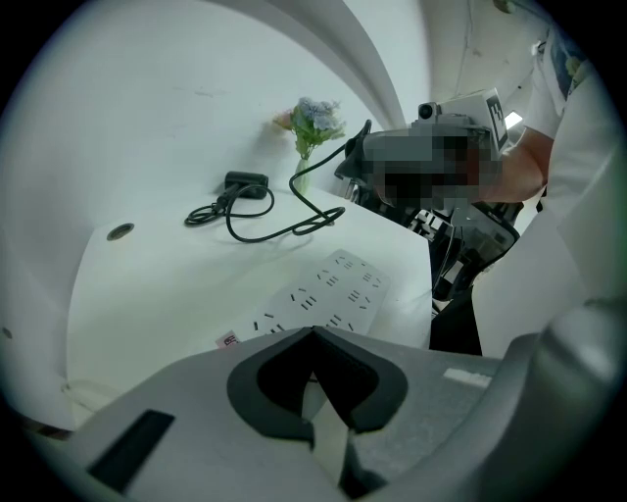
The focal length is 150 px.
Compared with the spot at pixel (x=331, y=310), is the strip seen at (x=331, y=289) farther from the camera?
Yes.
From the camera's point of view, is the spot at pixel (x=208, y=192) or the spot at pixel (x=278, y=148) farther away?
The spot at pixel (x=278, y=148) is the farther one.
Is the spot at pixel (x=310, y=246) in excess of 12 centimeters from the lens?
Yes.
If I'm looking through this camera, how far away is the spot at pixel (x=424, y=313) in cm? Round it.
I'd estimate 19 centimeters.
Range to the spot at pixel (x=265, y=125) in cm? Round it.
41 centimeters or so.
What's the depth of the spot at pixel (x=220, y=327) in this frame in cm? Round it.
12 centimeters.
